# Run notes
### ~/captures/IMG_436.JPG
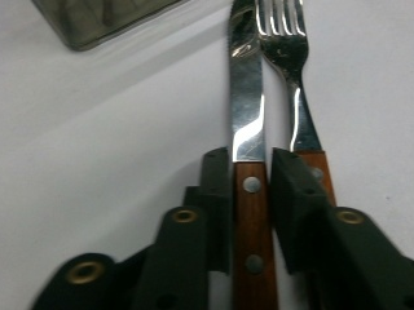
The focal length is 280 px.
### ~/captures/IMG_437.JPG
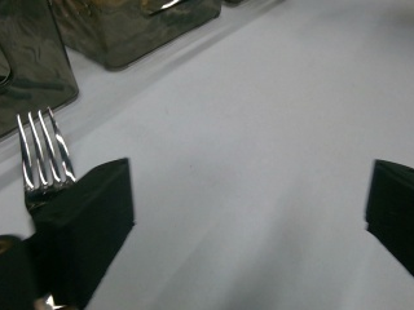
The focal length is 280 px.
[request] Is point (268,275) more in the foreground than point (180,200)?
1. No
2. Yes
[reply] 2
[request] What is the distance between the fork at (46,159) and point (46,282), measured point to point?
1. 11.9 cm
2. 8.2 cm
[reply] 1
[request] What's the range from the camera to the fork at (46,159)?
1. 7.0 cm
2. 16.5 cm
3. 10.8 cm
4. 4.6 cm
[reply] 2
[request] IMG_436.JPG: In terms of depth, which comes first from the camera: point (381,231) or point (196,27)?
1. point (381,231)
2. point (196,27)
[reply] 1
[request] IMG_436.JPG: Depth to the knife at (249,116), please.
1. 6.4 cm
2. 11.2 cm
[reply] 2
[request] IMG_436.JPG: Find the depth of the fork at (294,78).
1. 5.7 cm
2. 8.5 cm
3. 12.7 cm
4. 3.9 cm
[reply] 3
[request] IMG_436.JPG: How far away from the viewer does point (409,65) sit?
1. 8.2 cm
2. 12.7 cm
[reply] 2
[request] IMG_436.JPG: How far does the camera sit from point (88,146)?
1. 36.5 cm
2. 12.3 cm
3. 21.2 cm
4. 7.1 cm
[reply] 2
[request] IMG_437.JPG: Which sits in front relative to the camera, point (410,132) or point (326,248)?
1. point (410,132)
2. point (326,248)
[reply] 2
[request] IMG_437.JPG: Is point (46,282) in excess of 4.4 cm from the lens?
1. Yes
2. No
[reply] 1
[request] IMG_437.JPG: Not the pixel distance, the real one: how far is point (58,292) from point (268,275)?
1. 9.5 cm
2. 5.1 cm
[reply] 1
